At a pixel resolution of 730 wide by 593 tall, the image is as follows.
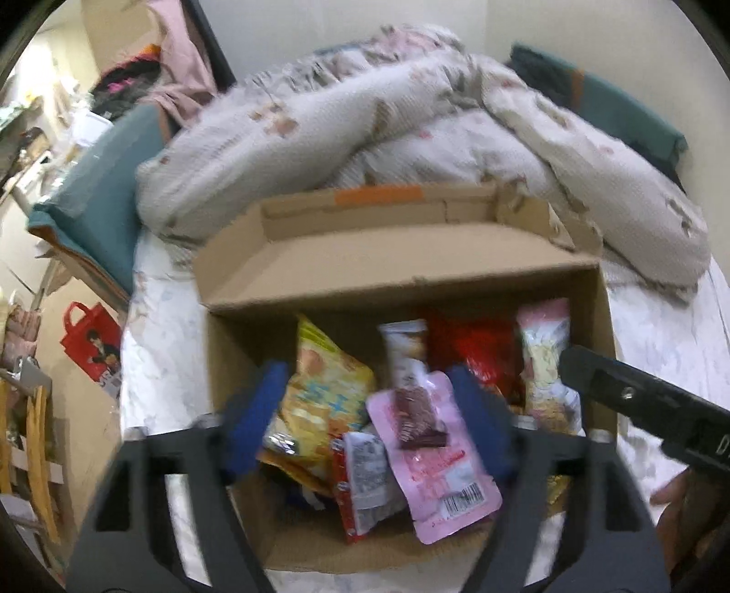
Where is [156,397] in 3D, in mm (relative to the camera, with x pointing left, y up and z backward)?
(259, -129, -256)

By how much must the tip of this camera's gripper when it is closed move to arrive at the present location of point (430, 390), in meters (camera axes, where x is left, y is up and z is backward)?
(-0.042, -0.029, -0.041)

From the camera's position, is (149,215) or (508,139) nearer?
(149,215)

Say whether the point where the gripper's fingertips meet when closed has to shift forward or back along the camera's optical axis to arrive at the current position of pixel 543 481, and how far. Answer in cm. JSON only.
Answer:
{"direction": "back", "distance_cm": 8.6}

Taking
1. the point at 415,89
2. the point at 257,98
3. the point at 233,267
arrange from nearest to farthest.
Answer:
the point at 233,267, the point at 415,89, the point at 257,98

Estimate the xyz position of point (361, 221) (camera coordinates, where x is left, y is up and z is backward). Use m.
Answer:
(0.006, 0.080, -0.308)

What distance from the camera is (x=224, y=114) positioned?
0.377m

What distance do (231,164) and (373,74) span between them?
0.250m

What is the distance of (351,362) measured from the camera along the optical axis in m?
0.176

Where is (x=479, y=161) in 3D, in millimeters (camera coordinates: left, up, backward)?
(-176, 206, -381)

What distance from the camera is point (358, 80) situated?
31.7 cm

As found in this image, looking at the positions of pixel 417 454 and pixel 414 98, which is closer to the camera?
pixel 417 454

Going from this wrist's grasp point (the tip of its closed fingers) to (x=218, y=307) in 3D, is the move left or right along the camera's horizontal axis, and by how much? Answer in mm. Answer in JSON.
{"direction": "left", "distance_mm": 84}

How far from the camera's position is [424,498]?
135 mm

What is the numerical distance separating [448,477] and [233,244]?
22.5cm

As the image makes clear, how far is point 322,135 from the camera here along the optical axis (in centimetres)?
30.3

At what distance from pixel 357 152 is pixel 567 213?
29.9cm

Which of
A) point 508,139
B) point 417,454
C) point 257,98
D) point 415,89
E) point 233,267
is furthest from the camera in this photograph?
point 257,98

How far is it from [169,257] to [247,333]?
29.8cm

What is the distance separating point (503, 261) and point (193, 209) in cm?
36.9

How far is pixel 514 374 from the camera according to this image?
0.182 metres

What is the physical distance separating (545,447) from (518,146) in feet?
1.567

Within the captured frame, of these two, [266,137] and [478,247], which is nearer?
[478,247]

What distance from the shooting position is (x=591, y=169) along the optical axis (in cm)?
28.1

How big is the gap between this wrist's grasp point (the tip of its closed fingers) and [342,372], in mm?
42

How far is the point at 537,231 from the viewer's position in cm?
24.1

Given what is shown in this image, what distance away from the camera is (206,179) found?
30.7 centimetres
